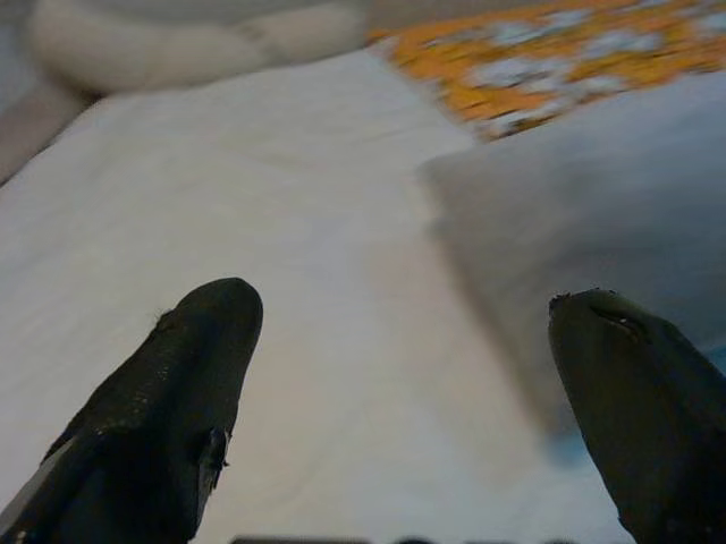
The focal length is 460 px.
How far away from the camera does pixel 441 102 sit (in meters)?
0.80

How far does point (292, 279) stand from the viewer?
1.559 feet

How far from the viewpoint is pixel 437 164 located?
0.44 meters

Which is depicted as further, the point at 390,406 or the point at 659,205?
the point at 390,406

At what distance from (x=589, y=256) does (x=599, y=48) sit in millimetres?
813

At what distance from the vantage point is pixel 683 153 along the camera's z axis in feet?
0.95

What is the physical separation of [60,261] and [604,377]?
616mm

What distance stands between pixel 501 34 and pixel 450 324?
2.975 ft

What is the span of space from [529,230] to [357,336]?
17.2 cm

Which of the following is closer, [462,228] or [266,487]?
[266,487]

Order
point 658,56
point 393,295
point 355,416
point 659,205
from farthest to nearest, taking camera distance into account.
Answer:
1. point 658,56
2. point 393,295
3. point 355,416
4. point 659,205

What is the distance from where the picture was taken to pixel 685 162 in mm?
285

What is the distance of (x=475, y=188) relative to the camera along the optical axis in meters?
0.37

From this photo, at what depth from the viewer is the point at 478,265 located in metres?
0.35

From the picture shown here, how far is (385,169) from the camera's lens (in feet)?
2.09

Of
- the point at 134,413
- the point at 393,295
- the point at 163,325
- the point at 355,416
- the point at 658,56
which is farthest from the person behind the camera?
the point at 658,56

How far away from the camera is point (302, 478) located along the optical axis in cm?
31.4

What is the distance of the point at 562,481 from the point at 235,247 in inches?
15.64

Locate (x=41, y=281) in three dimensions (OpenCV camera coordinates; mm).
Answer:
(-365, 9, 515)

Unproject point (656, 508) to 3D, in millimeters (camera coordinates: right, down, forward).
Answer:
(43, 35, 69)

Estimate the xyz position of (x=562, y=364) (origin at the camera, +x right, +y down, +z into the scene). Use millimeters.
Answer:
(42, 20, 99)

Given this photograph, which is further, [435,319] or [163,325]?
[435,319]

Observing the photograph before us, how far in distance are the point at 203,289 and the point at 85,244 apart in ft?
1.87
